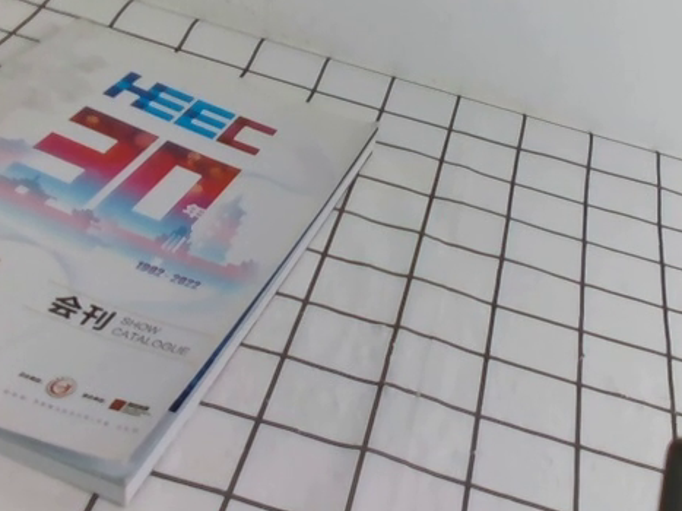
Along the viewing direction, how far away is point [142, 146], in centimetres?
~50.4cm.

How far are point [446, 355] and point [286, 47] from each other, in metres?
~0.286m.

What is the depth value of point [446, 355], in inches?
~17.2in.

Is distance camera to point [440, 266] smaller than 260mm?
No.

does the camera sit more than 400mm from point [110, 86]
Yes.

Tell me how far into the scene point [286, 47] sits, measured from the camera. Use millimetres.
~626mm.

